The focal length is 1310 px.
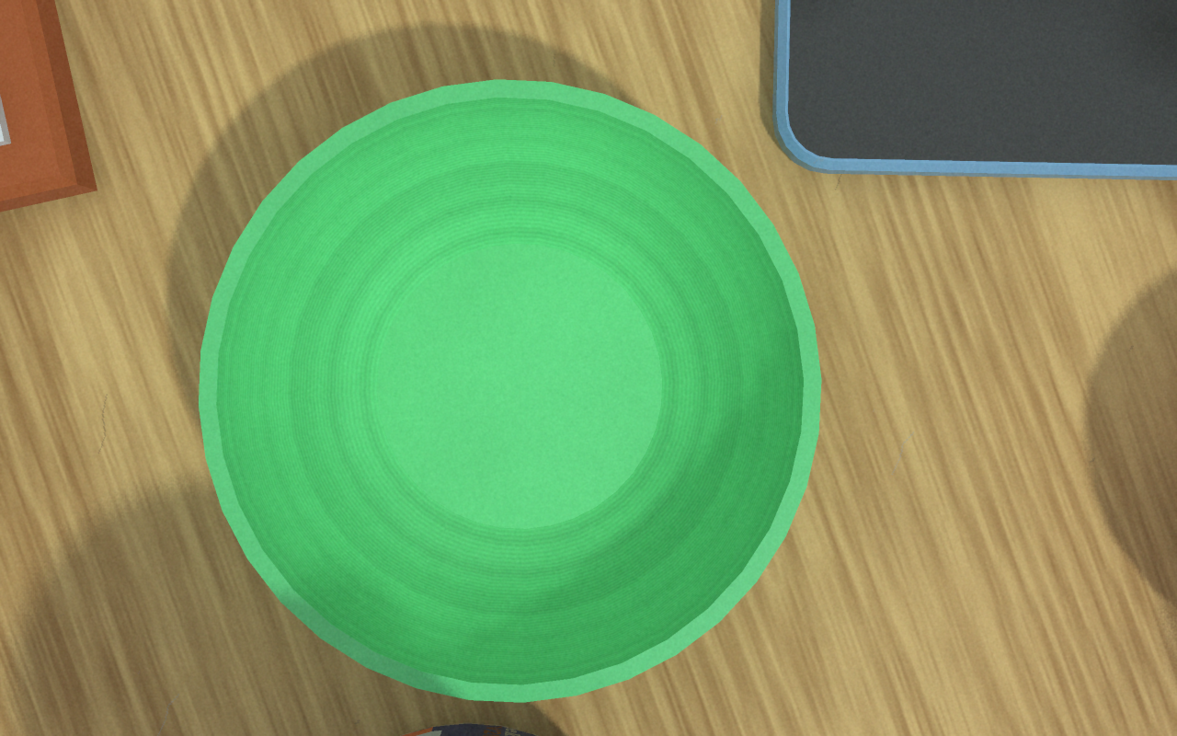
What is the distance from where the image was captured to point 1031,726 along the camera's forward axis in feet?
0.842

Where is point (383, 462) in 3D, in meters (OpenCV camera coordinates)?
(-0.039, 0.018, 0.250)

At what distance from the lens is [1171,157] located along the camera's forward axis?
246 millimetres

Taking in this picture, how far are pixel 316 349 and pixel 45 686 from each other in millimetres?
88

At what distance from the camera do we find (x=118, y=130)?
10.03 inches

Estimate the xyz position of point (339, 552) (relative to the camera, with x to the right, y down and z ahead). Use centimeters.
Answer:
(-4.5, 3.3, 23.6)

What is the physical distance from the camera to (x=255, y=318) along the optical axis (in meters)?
0.228

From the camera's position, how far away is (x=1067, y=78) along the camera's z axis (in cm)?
24.6

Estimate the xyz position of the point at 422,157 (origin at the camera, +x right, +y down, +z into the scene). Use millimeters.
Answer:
(-30, -37, 233)

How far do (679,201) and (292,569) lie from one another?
9.3cm

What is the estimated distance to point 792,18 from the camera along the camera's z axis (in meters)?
0.246

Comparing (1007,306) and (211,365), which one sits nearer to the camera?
(211,365)

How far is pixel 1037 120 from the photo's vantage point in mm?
246

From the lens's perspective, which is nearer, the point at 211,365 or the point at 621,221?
the point at 211,365

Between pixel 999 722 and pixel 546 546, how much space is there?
0.314ft

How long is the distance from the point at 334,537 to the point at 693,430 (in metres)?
0.069

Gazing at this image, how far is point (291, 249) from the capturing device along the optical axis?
0.753 ft

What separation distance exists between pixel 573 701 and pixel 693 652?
0.084ft

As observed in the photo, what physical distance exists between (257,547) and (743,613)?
0.311 feet

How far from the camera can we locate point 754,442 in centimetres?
23.4
